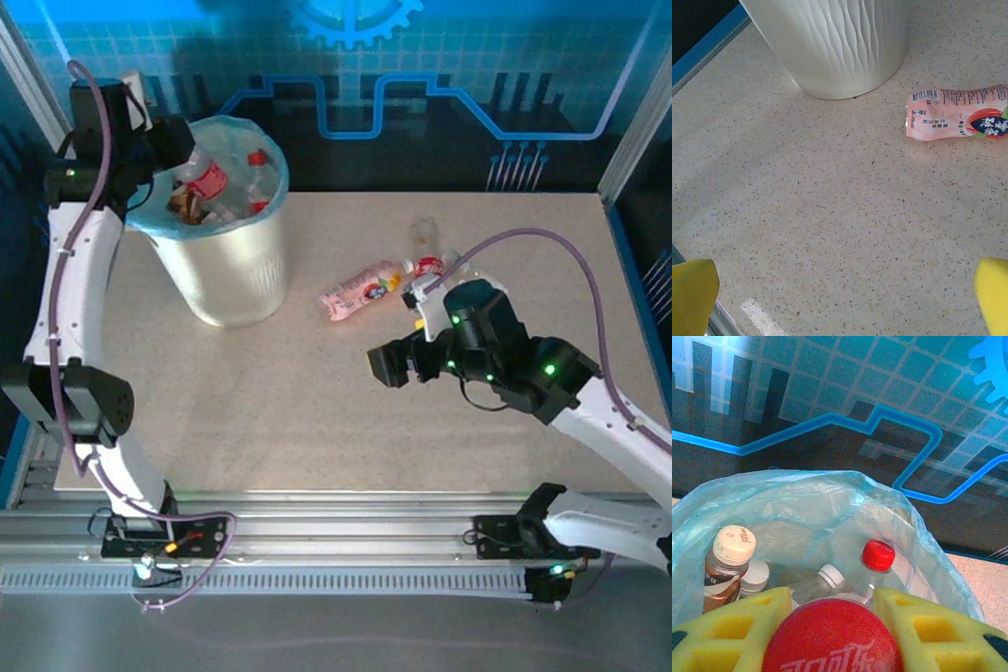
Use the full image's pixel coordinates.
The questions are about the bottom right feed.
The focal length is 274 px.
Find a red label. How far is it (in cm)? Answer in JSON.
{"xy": [832, 638], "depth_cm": 5.8}
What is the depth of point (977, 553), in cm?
69.8
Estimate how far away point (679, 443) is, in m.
0.402
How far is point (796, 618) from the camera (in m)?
0.064
